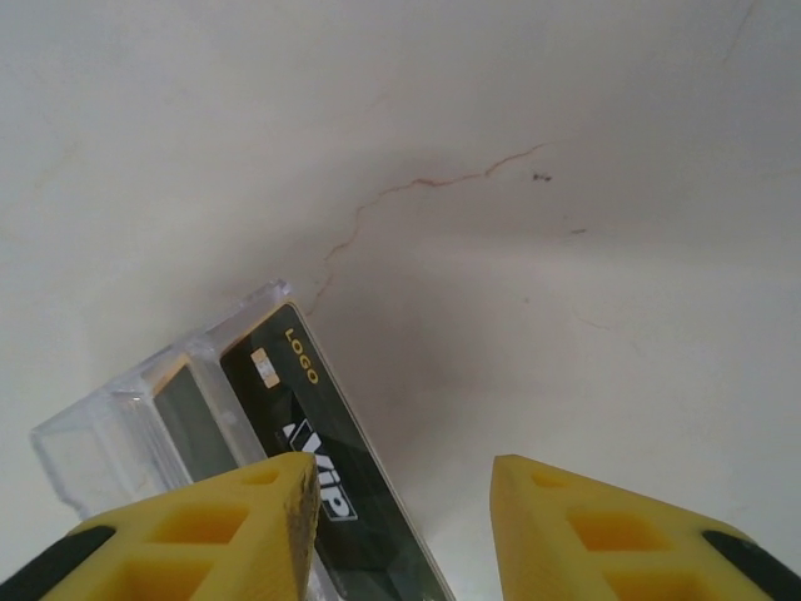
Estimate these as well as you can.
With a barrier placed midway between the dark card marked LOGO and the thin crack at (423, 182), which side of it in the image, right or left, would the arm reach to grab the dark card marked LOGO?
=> left
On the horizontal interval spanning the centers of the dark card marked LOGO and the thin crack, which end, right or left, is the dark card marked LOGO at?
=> left
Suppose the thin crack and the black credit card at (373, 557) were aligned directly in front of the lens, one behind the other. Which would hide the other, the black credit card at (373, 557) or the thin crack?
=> the black credit card
